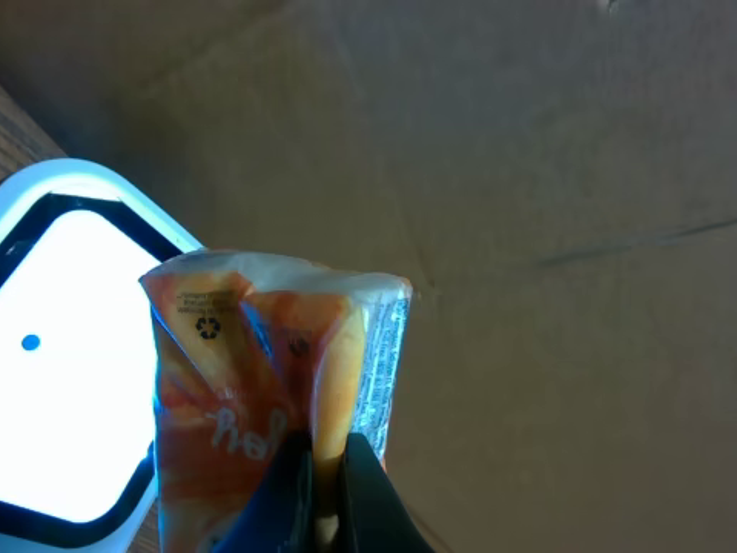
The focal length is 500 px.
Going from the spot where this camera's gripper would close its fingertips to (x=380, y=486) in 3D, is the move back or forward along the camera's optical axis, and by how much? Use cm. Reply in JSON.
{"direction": "back", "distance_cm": 2.5}

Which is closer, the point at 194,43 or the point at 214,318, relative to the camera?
the point at 214,318

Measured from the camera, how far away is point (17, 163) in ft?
0.65

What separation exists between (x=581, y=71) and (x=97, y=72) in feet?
0.60

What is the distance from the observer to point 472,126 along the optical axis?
184 millimetres

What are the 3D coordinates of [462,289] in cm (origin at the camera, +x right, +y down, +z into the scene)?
(4.4, 0.6, 24.1)

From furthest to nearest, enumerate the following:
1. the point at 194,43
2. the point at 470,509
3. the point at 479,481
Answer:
the point at 470,509 → the point at 479,481 → the point at 194,43

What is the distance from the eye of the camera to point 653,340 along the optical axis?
0.24 m

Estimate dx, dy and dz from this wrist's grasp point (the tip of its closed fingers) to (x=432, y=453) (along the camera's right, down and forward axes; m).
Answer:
(0.051, 0.090, 0.259)

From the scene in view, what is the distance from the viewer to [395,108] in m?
0.18

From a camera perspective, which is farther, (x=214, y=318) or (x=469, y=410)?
(x=469, y=410)

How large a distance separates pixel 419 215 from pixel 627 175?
0.08 meters

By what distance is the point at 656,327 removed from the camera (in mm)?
235

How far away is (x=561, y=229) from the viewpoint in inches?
8.18

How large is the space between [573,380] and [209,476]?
22.2 centimetres

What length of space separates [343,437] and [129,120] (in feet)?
0.60

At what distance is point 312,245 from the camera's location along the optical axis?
0.781ft

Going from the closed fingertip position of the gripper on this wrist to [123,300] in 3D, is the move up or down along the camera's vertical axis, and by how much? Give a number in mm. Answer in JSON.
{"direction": "up", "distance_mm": 27}

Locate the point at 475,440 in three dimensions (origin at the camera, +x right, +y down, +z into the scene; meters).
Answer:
(0.069, 0.107, 0.332)

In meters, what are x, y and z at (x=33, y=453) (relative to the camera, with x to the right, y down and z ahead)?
(-0.086, 0.046, 0.121)

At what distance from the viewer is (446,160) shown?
7.69 inches

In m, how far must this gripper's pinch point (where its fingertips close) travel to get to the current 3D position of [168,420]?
0.04

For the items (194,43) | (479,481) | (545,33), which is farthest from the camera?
(479,481)

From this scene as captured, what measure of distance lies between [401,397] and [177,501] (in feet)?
0.72

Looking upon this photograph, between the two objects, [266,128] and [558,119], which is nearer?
[558,119]

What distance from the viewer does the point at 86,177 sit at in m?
0.13

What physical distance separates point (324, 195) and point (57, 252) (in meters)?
0.12
